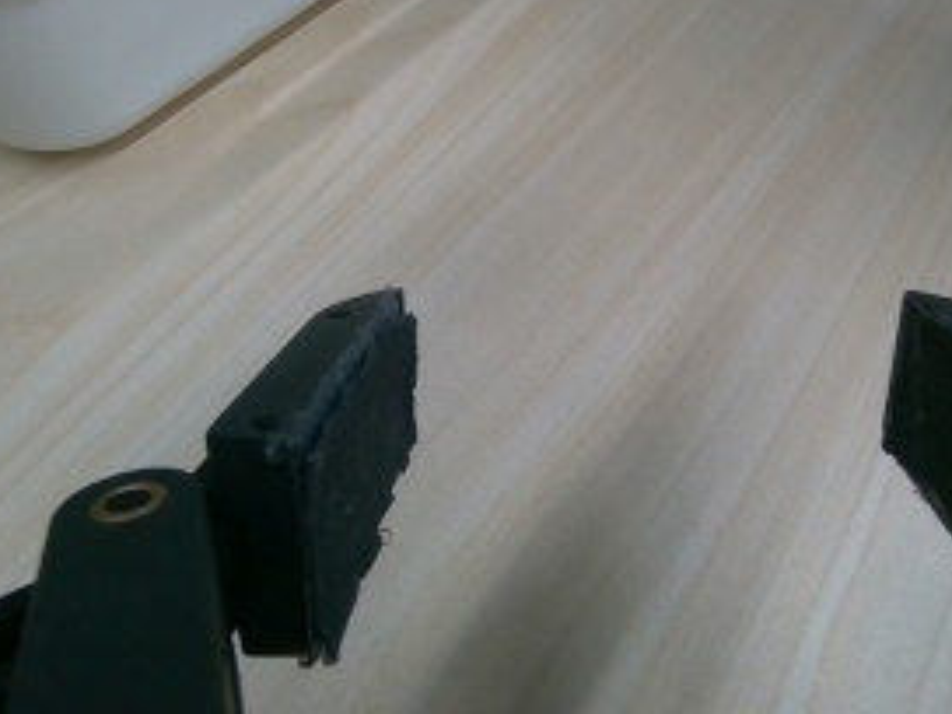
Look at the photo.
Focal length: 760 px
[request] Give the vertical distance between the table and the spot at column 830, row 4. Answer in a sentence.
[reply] Its height is 0 mm.
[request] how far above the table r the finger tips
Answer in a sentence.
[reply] The tips are 52 mm up.
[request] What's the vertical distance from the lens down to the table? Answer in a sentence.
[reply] It's 151 mm up.
